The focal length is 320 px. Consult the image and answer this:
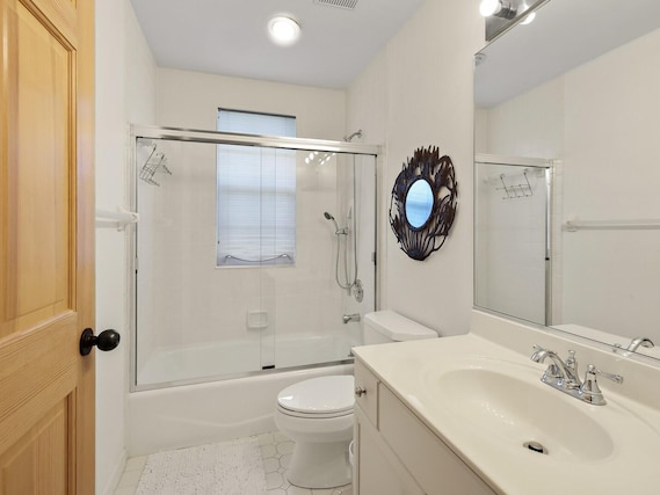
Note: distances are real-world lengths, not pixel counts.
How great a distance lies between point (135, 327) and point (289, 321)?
1014 mm

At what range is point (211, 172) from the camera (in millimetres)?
2359

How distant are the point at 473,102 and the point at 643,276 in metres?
0.92

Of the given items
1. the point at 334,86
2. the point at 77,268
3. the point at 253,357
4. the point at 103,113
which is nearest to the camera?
the point at 77,268

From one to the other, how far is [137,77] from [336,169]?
4.61 feet

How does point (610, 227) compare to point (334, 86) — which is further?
point (334, 86)

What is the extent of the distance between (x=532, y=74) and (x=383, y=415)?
4.17 feet

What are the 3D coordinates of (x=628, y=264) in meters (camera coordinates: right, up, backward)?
(0.80, -0.05, -0.86)

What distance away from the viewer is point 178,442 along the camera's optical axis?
183 centimetres

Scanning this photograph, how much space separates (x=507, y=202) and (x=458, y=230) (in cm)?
27

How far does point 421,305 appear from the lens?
1.78m

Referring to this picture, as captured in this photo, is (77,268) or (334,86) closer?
(77,268)

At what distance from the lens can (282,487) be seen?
154cm

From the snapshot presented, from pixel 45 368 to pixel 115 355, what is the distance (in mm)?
1166

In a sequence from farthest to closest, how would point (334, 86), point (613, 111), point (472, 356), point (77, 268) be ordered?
point (334, 86), point (472, 356), point (613, 111), point (77, 268)

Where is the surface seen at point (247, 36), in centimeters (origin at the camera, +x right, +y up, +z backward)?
(-54, 139, -214)

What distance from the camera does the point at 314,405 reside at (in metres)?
1.51

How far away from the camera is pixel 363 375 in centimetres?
109

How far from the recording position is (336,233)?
2629 mm

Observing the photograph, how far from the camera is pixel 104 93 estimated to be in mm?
1434

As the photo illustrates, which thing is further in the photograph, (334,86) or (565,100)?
(334,86)

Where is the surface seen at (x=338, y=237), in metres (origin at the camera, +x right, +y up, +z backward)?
(0.06, 0.09, -2.63)

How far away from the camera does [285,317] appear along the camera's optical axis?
248 centimetres
